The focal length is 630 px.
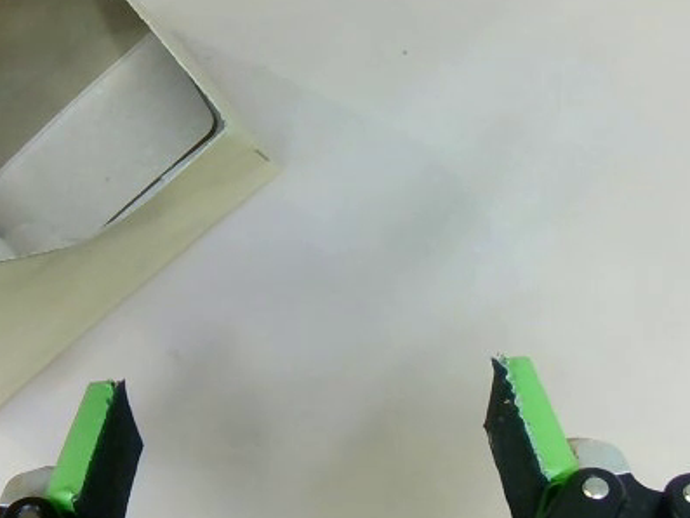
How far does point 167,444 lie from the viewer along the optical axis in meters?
0.242

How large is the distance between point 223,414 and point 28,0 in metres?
0.170

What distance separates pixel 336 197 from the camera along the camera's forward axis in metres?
0.240

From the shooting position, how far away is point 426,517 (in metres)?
0.234

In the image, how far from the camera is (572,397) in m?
0.231

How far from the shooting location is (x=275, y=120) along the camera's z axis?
0.795 ft

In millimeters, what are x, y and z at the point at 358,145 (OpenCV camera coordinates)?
(6, -44, 239)

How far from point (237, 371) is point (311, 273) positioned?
48mm

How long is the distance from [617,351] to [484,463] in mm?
67

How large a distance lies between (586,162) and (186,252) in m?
0.161

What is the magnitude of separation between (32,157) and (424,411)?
0.642 feet

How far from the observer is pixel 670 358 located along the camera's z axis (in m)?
0.228

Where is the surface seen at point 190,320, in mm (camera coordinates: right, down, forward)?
(-61, 25, 243)

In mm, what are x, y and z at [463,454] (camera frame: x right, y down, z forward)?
(46, 76, 234)

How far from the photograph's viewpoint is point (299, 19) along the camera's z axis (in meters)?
0.242

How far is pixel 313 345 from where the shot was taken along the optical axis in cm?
23.9

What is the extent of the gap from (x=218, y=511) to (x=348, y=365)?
8.2 cm

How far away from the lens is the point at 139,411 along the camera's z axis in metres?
0.244
